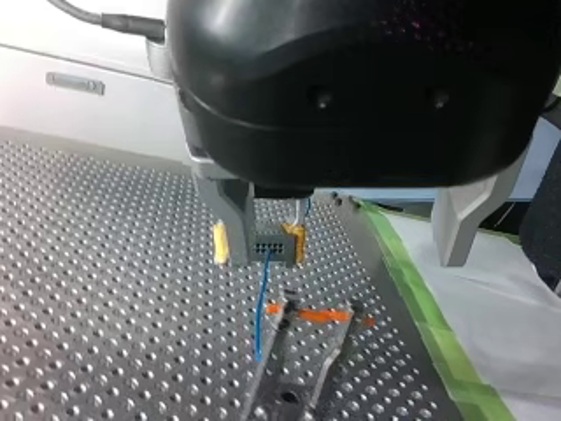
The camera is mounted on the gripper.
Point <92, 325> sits 411 mm from the camera.
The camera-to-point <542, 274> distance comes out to 844 mm.
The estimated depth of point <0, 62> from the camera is 1163 mm.
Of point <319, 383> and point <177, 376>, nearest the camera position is point <319, 383>.
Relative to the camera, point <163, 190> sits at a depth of 695 mm.
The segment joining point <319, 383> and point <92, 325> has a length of 266 mm.
